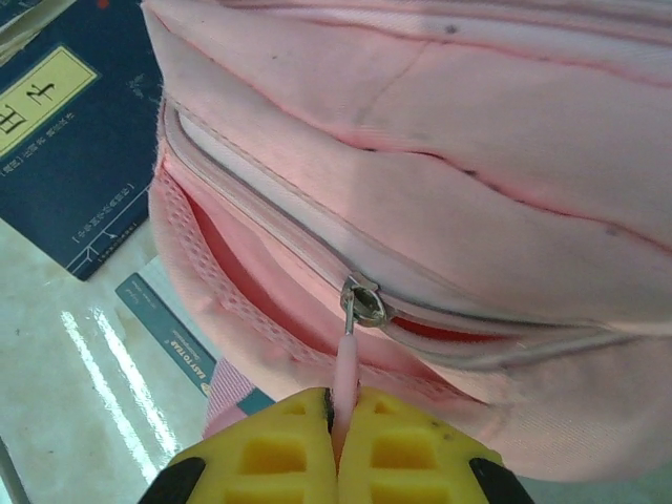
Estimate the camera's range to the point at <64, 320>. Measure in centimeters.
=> 24.9 centimeters
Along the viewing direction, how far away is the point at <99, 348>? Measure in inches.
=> 9.6 inches
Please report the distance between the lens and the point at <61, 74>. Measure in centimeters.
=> 27.0 centimeters
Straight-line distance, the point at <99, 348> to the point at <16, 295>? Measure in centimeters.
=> 6.4 centimeters
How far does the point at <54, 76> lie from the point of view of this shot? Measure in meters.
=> 0.269 meters
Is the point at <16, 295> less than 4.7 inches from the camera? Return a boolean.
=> False
